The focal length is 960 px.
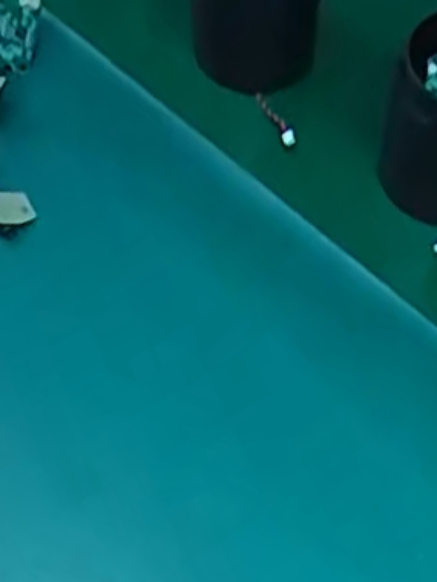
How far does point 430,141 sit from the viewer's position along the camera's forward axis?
36.8 cm

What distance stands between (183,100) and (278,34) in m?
0.11

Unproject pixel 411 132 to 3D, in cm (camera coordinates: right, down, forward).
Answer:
(7.6, -6.2, 37.8)

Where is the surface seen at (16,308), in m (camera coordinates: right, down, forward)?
(-0.079, 0.007, 0.378)

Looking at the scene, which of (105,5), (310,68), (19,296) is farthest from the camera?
(105,5)

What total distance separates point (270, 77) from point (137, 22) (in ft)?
0.34

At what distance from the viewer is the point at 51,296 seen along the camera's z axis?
380 millimetres

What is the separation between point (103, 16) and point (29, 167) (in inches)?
5.05

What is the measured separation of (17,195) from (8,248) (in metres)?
0.02

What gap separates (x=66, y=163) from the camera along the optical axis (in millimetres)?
395

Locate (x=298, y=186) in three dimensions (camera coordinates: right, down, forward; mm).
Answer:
(40, -52, 480)

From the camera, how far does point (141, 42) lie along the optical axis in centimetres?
49.9

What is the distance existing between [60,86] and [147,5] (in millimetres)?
102

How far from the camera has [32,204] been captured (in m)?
0.39

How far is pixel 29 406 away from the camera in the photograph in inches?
14.41

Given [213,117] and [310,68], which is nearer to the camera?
[310,68]

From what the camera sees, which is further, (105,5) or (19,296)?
(105,5)

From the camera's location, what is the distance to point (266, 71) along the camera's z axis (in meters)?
0.43

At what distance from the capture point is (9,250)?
0.38m

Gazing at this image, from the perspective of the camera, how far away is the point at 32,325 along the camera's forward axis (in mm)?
377

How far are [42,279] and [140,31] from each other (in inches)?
6.92

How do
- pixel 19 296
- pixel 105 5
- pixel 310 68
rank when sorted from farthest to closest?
pixel 105 5 > pixel 310 68 > pixel 19 296
